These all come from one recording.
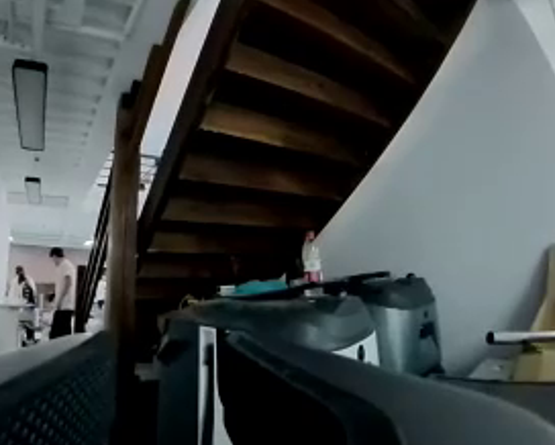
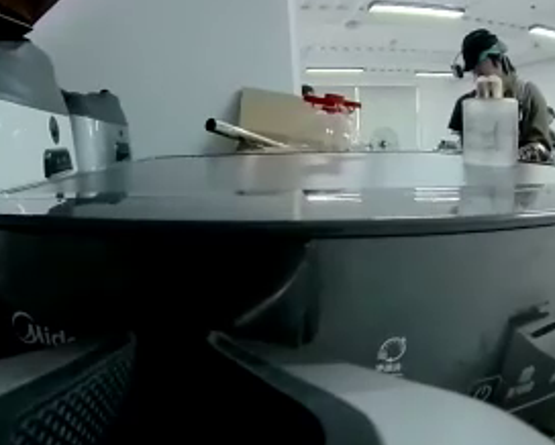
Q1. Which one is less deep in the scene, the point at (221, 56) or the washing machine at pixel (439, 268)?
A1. The washing machine at pixel (439, 268)

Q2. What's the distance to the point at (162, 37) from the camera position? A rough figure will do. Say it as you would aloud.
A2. One hundred twenty-eight centimetres

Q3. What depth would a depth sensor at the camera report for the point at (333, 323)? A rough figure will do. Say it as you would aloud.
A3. Twelve centimetres

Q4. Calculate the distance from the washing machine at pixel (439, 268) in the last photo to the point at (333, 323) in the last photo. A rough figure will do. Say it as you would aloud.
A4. Five centimetres

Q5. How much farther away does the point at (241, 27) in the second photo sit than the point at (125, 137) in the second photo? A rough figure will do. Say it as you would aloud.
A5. Twenty-four centimetres

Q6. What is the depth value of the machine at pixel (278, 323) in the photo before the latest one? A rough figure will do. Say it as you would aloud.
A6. Eighty-two centimetres

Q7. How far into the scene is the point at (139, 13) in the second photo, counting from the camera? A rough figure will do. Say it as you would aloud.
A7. One hundred twenty centimetres

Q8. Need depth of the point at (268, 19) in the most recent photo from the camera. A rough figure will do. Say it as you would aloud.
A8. One hundred thirty-eight centimetres

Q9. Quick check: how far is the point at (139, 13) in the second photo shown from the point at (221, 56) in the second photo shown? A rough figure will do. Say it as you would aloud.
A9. Forty-seven centimetres

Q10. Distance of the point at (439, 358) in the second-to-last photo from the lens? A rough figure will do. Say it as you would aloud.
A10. One hundred forty-nine centimetres

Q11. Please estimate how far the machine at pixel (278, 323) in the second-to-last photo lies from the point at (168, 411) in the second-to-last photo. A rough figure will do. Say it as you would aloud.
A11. Fifty-five centimetres

